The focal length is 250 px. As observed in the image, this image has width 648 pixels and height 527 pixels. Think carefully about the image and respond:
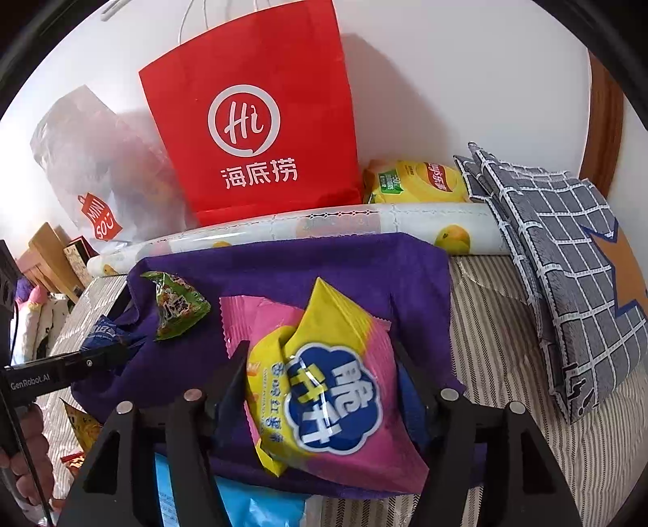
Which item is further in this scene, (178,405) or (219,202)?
(219,202)

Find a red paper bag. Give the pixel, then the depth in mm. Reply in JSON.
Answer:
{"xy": [251, 122], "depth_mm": 210}

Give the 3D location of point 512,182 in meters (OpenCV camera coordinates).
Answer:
(0.196, -0.101, 0.182)

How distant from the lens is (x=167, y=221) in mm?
311

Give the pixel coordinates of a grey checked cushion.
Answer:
(567,260)

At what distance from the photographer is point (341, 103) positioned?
7.27 inches

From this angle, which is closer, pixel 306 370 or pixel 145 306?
pixel 306 370

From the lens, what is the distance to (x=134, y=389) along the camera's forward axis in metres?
0.175

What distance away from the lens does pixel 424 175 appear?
0.947 feet

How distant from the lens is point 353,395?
0.252 ft

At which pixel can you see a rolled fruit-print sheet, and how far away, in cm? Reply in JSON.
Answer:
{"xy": [324, 227], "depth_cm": 24.0}

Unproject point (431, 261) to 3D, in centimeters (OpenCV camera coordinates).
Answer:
(9.7, -1.7, 20.2)

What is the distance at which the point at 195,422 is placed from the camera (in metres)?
0.062

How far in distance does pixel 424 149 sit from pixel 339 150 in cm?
16.9

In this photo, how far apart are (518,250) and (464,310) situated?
0.276 feet

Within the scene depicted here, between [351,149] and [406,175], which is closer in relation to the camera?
[351,149]

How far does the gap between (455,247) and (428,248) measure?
0.042m

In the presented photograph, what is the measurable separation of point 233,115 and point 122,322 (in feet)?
0.859

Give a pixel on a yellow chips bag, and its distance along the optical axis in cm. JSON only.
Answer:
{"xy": [417, 183], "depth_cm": 28.0}

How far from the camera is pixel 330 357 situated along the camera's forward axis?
0.082 m

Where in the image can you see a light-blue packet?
(251, 503)

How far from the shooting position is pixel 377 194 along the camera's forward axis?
0.272m
